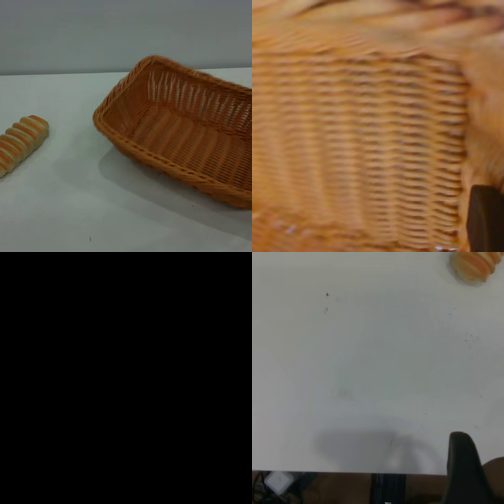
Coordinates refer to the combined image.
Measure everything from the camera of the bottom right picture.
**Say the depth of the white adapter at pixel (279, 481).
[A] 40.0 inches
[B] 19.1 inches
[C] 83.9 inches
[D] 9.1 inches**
[A]

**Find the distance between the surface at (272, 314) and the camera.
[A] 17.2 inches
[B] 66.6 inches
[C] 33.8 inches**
[A]

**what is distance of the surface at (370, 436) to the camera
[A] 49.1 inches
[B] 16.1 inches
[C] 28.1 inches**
[B]

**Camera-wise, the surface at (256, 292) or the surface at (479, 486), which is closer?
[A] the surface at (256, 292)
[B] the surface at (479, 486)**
[B]

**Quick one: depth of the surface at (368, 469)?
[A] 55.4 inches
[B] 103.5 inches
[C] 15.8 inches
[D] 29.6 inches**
[C]

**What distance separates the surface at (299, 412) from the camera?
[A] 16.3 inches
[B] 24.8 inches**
[A]

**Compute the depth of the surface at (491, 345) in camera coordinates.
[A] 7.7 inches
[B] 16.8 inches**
[B]

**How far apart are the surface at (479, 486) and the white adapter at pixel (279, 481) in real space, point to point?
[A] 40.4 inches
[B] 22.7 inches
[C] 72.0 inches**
[A]

